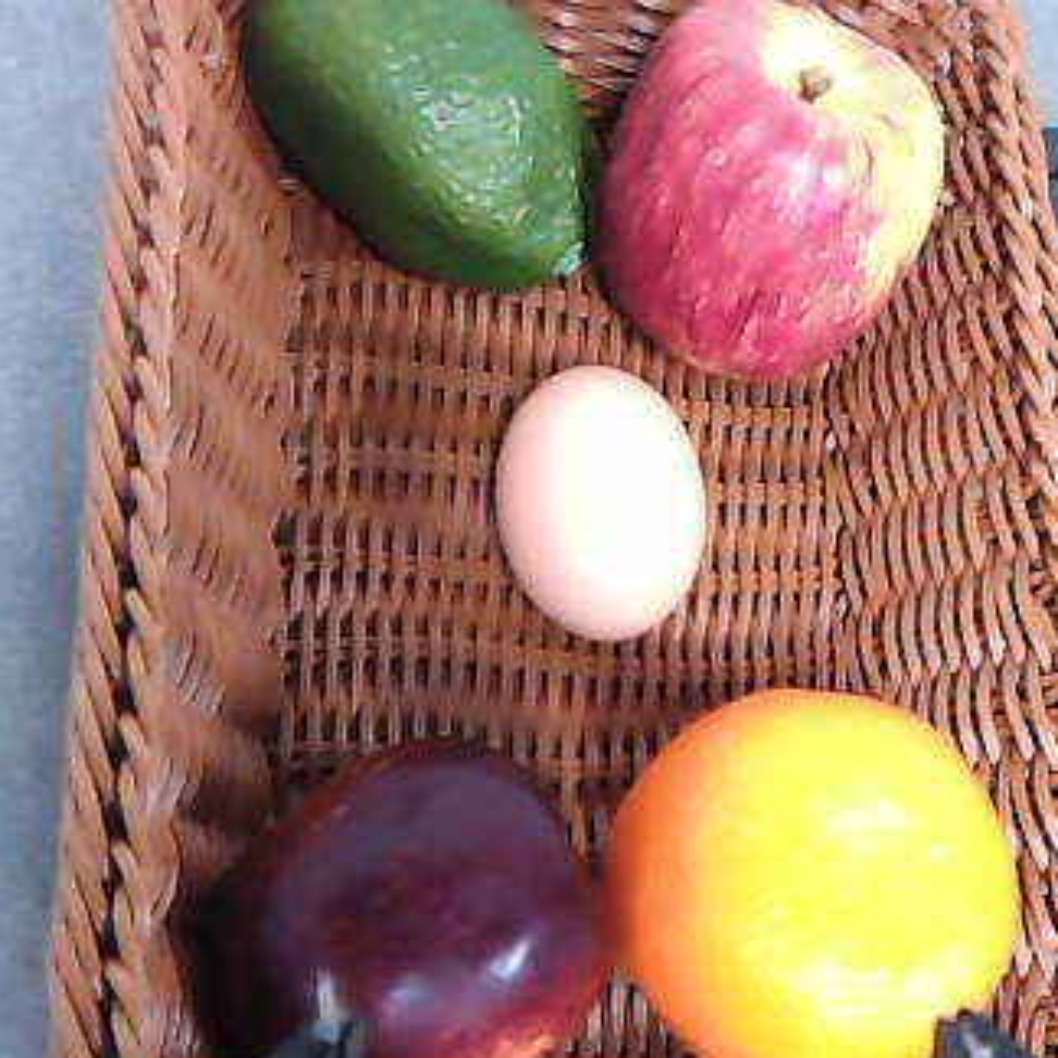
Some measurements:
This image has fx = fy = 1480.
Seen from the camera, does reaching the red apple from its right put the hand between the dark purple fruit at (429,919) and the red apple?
no
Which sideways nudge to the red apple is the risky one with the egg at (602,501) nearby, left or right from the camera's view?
left
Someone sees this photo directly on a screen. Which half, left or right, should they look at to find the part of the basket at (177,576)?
left
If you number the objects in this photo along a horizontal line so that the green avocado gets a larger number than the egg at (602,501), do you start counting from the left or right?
right
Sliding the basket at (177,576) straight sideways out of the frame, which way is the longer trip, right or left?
right
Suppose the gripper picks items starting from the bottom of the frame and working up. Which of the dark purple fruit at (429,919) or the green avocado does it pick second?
the green avocado
